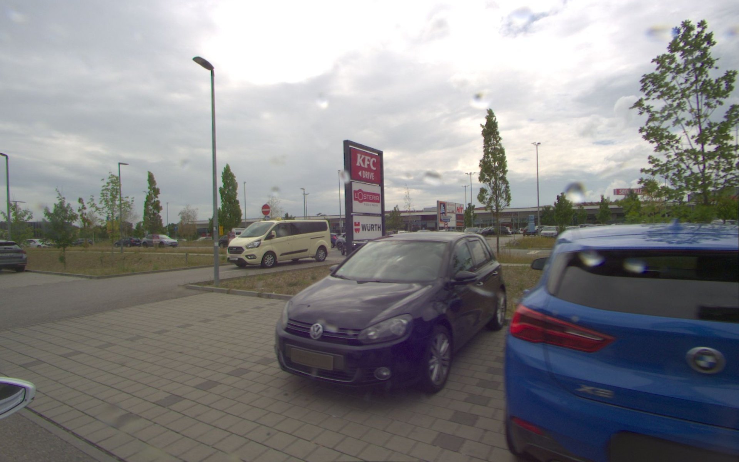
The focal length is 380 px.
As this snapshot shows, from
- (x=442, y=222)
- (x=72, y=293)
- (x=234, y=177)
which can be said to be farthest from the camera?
(x=442, y=222)

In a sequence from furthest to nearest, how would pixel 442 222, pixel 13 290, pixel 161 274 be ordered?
1. pixel 442 222
2. pixel 161 274
3. pixel 13 290

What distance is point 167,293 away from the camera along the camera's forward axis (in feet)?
31.3

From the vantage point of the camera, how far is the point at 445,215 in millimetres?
43253

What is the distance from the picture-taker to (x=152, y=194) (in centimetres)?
3573

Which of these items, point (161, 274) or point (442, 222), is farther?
point (442, 222)

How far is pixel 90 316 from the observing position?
7.12 m

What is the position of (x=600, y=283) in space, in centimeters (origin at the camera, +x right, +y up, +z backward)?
(133, -26, -219)

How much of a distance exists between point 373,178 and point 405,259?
928 cm

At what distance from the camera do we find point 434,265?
20.5ft

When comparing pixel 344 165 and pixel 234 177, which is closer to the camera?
pixel 344 165

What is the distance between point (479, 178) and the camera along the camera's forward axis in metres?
18.4

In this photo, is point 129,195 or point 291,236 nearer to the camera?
point 291,236

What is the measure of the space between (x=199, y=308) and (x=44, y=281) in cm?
915

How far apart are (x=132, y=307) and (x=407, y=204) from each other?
3785 cm

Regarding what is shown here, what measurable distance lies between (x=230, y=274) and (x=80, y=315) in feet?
20.7

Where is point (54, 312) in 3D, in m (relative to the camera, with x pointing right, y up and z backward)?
(-6.23, -1.42, -7.45)

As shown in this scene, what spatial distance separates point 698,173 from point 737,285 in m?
8.96

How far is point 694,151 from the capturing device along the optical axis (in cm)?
881

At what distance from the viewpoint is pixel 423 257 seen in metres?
6.41

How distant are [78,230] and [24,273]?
1309cm

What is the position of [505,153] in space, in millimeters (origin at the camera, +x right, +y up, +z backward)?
(6411, 3837, -17871)

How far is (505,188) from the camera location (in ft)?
60.0
